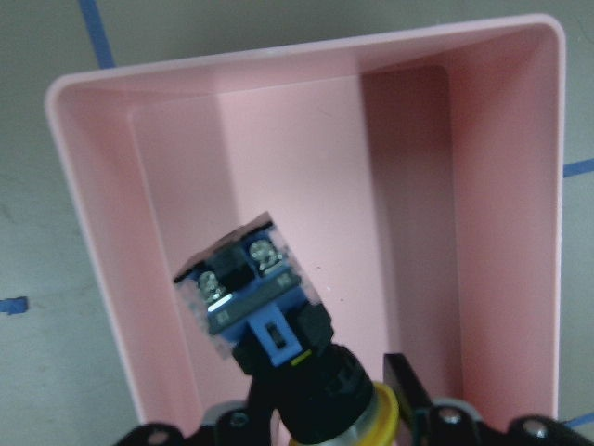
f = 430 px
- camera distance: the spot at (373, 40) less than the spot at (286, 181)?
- Yep.
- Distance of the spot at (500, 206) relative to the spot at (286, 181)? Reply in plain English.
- My estimate is 15.0 centimetres.
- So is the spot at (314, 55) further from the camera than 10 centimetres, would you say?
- Yep.
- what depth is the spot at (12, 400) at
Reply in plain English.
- It's roughly 33.8 centimetres from the lens.
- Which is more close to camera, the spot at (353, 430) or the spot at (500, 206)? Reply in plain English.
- Pretty sure it's the spot at (353, 430).
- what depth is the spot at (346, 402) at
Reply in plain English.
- Estimated at 12.1 centimetres.
